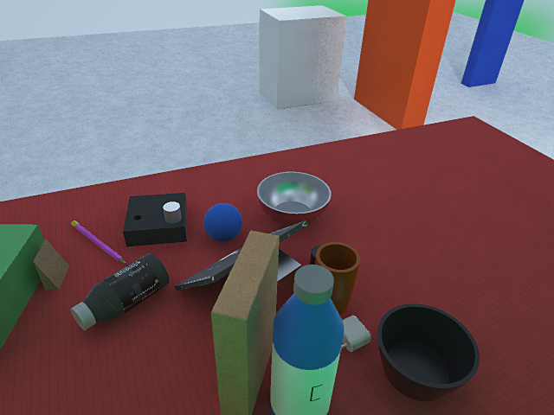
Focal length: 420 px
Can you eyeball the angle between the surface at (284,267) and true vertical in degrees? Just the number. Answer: 90
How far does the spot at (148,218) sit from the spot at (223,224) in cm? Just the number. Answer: 12
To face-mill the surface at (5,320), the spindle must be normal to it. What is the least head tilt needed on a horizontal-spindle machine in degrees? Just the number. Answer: 0
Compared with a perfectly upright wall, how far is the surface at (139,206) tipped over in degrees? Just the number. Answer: 90
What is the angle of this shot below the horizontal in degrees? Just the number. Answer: 37
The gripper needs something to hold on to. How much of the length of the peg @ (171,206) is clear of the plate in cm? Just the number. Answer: 2
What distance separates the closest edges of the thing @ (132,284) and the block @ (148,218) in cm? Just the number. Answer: 6
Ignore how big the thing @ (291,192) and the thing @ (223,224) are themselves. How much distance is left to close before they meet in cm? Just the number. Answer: 4
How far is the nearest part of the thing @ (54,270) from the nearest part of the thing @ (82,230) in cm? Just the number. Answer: 5
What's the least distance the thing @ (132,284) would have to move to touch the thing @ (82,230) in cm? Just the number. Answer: 3
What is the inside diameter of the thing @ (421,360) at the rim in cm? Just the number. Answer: 9
